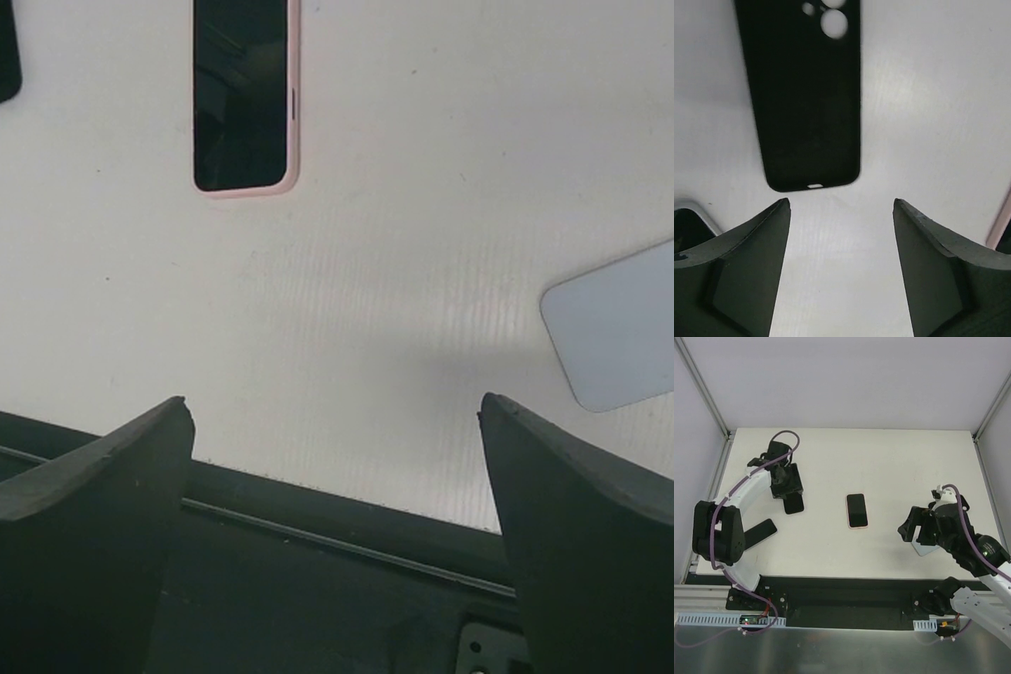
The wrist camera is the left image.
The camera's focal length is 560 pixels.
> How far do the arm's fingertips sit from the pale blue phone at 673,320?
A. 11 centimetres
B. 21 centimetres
B
